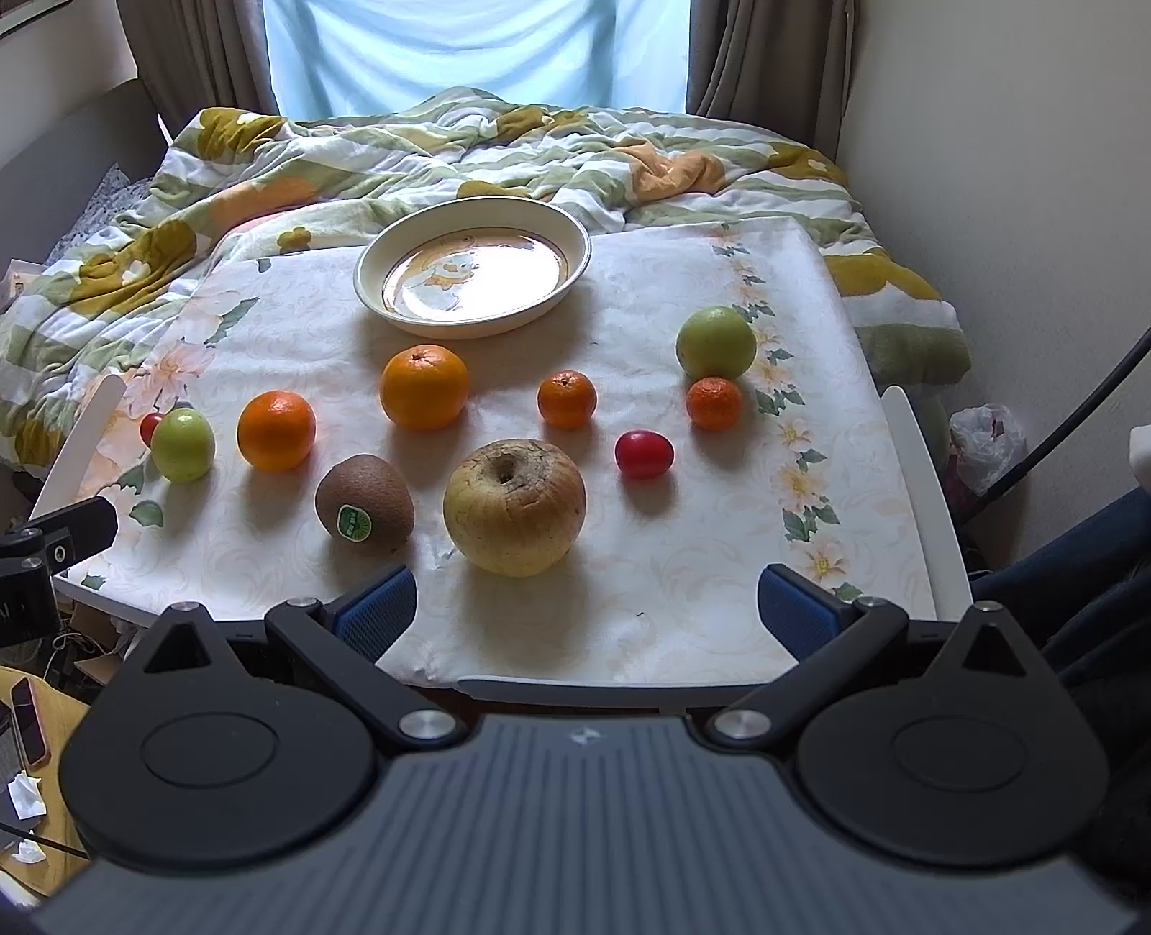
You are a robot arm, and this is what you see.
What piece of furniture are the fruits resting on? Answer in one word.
Table
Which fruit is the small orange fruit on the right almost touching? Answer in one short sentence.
It is right next to the round green fruit.
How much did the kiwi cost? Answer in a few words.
Can't tell from the photo.
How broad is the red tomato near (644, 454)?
About 0.04 meters
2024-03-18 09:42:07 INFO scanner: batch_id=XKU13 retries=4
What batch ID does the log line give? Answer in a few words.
XKU13
